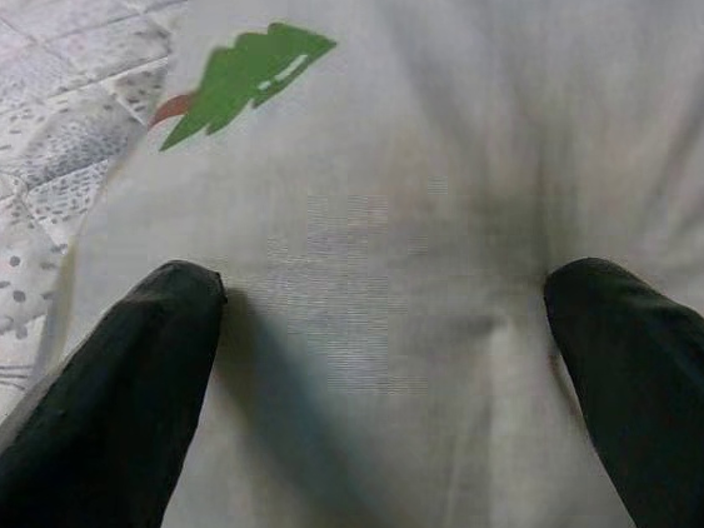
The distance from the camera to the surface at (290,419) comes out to 9.6 cm.
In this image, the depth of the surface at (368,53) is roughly 11.2 cm.
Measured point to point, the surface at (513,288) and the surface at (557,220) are 1.9 cm apart.
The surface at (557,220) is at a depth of 10.6 cm.
